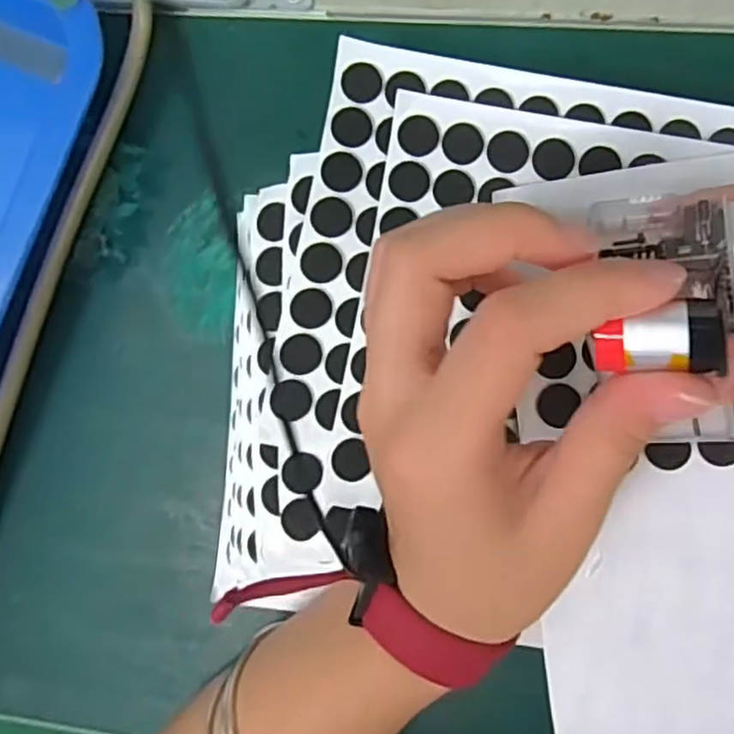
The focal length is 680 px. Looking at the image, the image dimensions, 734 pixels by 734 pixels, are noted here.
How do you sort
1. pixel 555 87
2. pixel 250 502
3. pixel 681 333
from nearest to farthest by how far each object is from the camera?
1. pixel 681 333
2. pixel 555 87
3. pixel 250 502

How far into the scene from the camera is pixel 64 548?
0.331m

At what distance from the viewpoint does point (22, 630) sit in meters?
0.339

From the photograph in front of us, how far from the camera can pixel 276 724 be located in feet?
0.813

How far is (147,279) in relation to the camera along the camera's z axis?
303mm

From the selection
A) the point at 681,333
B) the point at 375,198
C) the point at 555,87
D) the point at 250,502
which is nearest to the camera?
the point at 681,333

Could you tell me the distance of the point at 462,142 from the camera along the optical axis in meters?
0.233

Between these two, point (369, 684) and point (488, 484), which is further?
point (369, 684)

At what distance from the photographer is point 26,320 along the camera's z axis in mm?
312

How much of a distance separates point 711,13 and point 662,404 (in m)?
0.178

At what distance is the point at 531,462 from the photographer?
16.5 centimetres

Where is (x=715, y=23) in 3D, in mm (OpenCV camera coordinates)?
(131, -130, 221)

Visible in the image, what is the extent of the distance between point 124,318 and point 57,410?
0.047 metres

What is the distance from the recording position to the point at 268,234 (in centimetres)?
26.5

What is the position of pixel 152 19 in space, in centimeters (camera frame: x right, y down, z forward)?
(-8.8, -14.7, 28.6)

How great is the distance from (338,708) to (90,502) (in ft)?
0.455

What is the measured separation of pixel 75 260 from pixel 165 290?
0.042 m

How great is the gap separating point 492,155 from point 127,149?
0.160 metres

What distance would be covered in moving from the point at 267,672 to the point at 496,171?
0.184 m

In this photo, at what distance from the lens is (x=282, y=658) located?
25.5cm

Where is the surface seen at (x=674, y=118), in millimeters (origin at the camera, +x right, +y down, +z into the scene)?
(105, -85, 208)

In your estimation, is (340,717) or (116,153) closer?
(340,717)

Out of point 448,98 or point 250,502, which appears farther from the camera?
point 250,502
